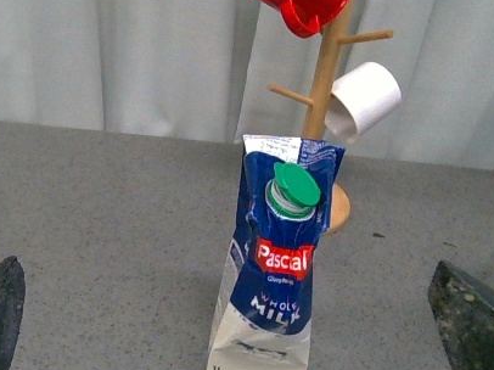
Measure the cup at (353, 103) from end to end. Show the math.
True size ≈ 8.7 cm
Opposite edges: (326, 126), (390, 74)
Apparent size = √((390 - 326)² + (126 - 74)²) = 82 px
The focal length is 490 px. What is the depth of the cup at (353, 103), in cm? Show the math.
Depth = focal length × true size / apparent size = 490 × 8.7 / 82 = 52.0 cm
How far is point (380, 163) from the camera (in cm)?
70.6
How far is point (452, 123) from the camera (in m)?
0.677
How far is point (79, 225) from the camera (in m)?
0.548
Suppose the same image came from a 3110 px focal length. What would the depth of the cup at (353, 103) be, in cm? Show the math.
Depth = focal length × true size / apparent size = 3110 × 8.7 / 82 = 330.0 cm
